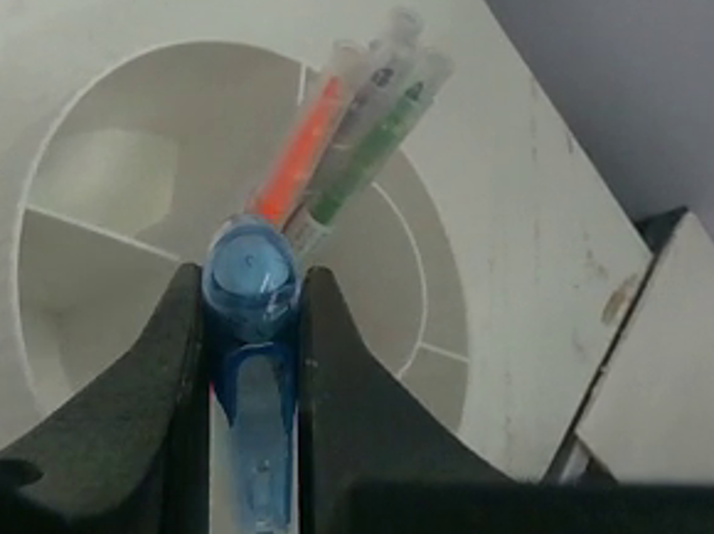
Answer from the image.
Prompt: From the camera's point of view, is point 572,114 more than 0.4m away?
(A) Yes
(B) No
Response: A

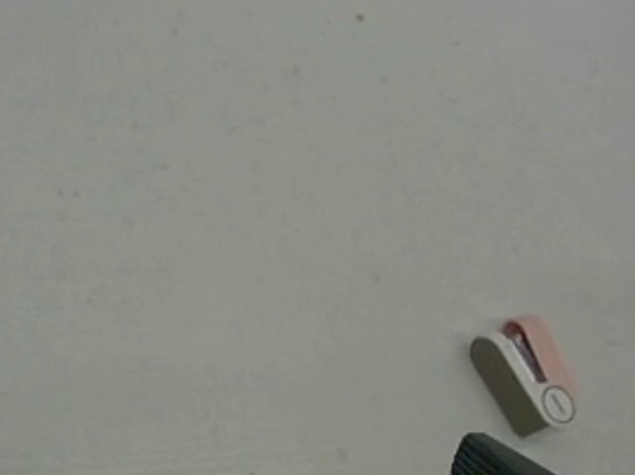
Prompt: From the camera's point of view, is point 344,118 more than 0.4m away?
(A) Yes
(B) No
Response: A

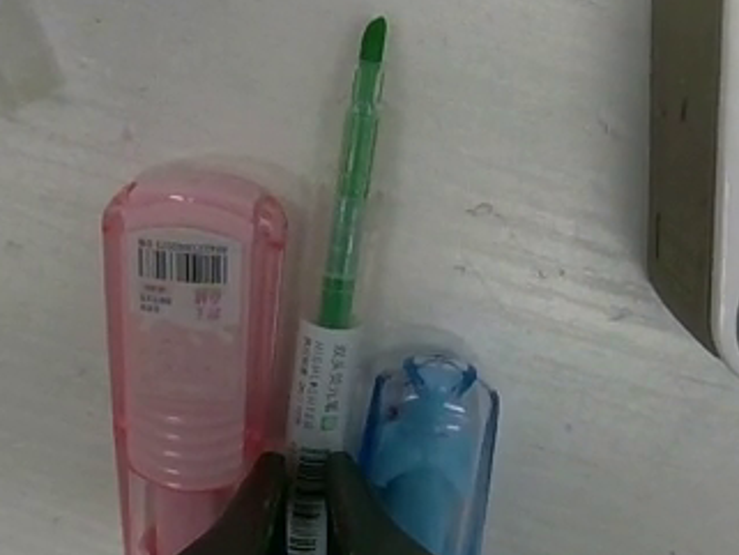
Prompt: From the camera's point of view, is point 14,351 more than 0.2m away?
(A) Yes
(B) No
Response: B

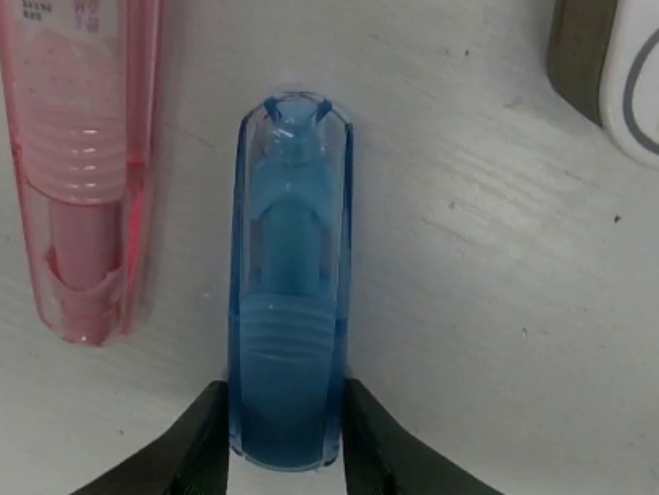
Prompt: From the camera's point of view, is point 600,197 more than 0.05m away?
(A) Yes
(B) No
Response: A

